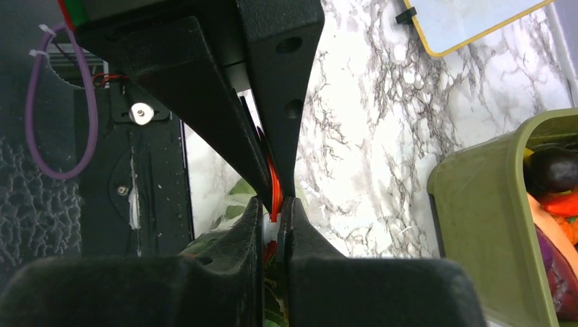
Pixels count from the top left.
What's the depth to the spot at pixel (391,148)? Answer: 45.8cm
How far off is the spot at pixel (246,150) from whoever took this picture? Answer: 11.8cm
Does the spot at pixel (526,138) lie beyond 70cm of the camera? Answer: no
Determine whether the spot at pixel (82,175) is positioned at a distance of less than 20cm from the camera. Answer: no
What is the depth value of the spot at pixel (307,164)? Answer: 42.3cm
